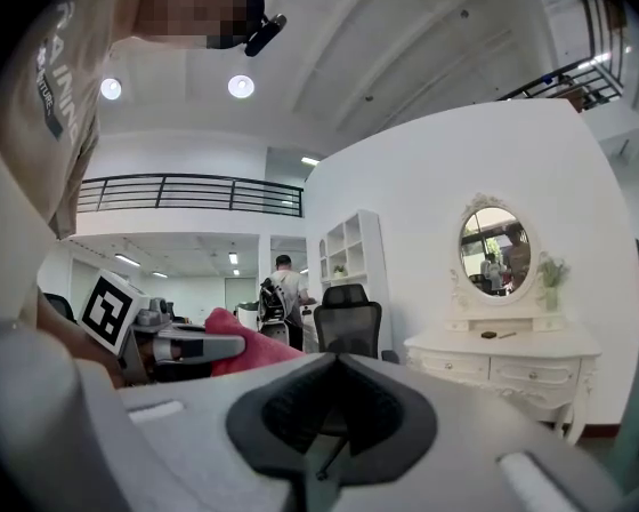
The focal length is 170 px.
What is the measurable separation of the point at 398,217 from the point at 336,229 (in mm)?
821

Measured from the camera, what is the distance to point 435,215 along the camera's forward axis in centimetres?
118.0

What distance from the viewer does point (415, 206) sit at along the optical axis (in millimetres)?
1356

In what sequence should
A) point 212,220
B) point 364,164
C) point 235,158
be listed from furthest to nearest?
point 235,158 > point 212,220 > point 364,164

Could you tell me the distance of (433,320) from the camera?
1.146 metres

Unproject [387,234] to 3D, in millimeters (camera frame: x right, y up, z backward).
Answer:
(692, 224, -1675)

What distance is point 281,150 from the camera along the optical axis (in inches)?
172.20

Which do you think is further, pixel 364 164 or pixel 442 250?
pixel 364 164

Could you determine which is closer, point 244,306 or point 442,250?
point 442,250

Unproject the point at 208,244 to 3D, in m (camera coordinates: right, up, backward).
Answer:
(-2.702, 0.317, -3.870)

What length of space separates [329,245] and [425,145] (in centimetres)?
156.3

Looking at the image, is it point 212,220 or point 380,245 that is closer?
point 380,245

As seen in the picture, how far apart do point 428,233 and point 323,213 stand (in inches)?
79.86

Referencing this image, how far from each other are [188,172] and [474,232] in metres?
4.903

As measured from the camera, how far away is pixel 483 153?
0.795 meters

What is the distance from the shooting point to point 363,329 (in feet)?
3.841

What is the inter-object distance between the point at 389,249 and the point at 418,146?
1.037 meters

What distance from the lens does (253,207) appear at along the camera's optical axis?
11.832 feet

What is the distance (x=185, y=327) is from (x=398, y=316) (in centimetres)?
167.3

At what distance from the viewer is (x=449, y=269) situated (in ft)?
3.481

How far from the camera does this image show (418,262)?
4.346 feet

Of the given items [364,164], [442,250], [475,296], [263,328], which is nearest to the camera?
[475,296]

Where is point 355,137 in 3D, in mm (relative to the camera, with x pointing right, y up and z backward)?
(1029, 3674, -4715)
